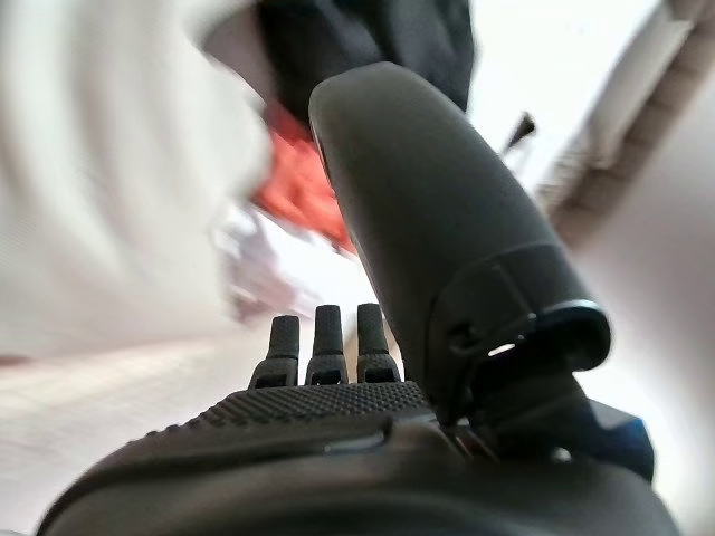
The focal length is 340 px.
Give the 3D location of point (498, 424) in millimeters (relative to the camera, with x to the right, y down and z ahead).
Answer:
(20, 23, 49)

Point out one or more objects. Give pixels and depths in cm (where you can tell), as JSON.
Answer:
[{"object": "black garment", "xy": [369, 45], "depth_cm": 28.1}, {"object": "red garment", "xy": [298, 190]}]

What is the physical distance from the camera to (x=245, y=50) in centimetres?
23.1

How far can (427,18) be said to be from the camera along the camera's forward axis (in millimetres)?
309

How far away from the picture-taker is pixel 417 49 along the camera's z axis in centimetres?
31.6

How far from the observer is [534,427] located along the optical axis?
4.8cm

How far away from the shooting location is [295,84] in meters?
0.263

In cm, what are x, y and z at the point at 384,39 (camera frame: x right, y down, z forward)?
(2.6, -18.7, 28.9)

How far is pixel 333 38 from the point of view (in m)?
0.255

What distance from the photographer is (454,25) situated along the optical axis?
1.107 ft

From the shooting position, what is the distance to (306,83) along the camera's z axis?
0.263 metres
